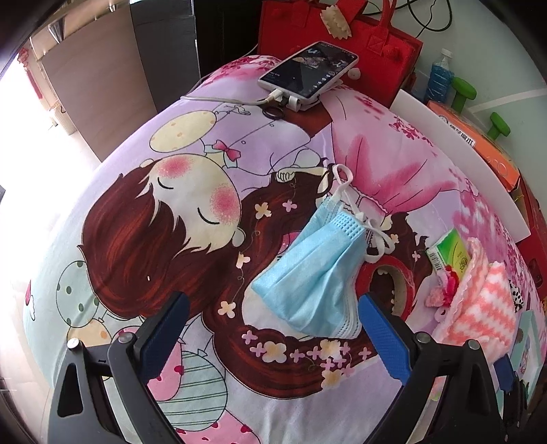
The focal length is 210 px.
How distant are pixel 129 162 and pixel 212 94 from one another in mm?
125

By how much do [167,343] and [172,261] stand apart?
0.074 meters

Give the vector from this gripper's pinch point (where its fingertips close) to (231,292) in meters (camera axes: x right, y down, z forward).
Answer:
(-0.029, 0.006, 0.013)

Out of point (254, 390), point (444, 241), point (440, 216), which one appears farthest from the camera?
point (440, 216)

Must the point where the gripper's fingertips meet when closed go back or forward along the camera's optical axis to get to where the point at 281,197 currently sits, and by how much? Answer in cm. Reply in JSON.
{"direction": "forward", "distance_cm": 3.4}

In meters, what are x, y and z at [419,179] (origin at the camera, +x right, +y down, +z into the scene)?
(0.174, -0.066, 0.198)

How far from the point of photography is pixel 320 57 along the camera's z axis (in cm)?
21.6

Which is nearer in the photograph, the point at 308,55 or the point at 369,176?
the point at 369,176

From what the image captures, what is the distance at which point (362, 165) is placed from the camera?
19.5 centimetres

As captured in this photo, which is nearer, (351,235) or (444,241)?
(351,235)

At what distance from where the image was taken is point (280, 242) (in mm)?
155

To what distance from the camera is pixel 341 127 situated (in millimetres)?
214

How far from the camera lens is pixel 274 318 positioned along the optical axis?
0.137 m

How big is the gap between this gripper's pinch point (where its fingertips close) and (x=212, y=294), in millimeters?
44

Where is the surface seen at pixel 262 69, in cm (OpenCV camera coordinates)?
(-1.4, -23.1, 22.7)

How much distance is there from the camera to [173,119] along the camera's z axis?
0.594 feet

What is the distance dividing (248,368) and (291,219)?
4.49 inches

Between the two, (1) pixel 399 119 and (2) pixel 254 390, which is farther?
(1) pixel 399 119

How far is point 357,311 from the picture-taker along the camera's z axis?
0.120m

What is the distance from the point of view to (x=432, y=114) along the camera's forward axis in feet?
0.736

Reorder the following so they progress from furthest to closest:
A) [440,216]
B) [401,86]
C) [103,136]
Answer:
[103,136], [401,86], [440,216]

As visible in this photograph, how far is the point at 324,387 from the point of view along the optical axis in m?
0.118

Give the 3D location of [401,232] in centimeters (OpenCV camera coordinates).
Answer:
(12.0, -0.2, 16.9)

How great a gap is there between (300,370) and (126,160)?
0.769 feet

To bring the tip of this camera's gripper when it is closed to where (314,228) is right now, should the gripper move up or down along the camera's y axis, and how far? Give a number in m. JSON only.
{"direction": "up", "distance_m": 0.039}

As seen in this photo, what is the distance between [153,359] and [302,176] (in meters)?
0.167

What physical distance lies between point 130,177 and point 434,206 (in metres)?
0.314
